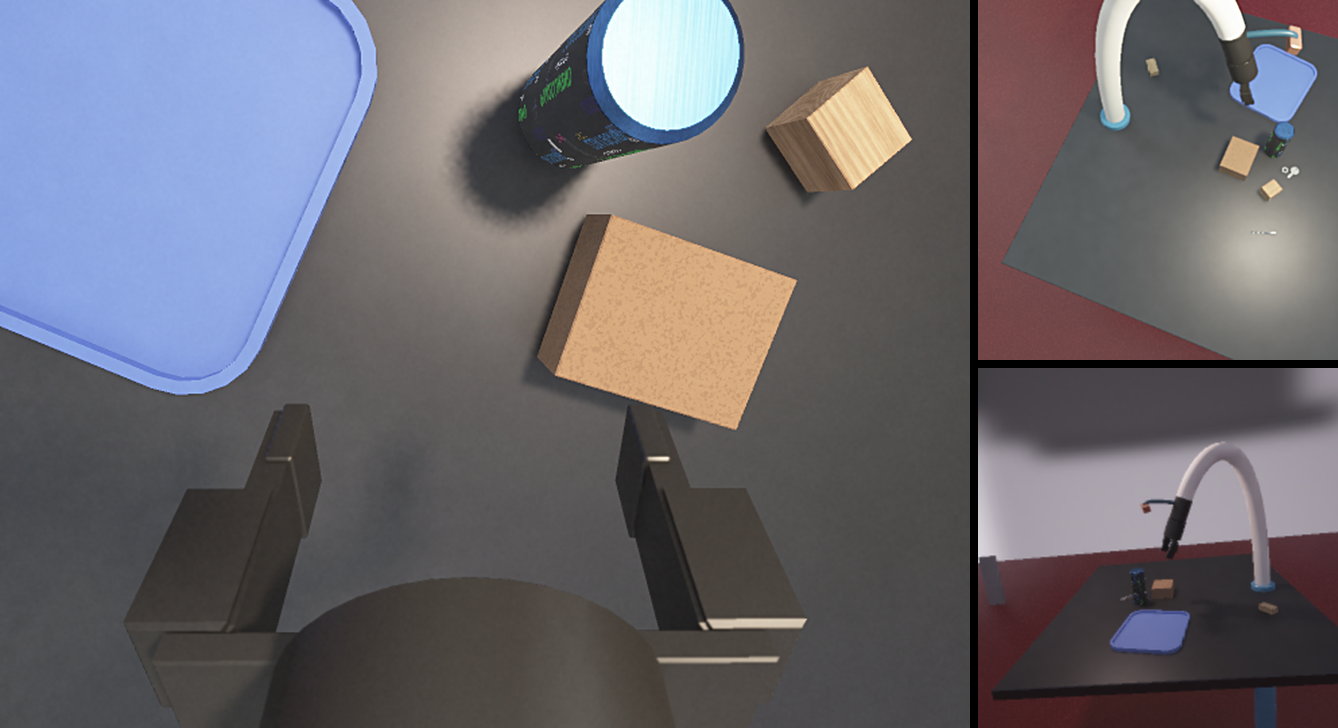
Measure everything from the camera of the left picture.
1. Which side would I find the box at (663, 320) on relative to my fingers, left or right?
right
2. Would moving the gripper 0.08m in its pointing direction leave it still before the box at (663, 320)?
Yes.
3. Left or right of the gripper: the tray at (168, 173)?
left
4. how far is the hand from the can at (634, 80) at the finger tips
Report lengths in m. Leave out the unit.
0.129
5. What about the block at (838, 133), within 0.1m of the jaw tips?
No.
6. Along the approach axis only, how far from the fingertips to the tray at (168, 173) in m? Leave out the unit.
0.192
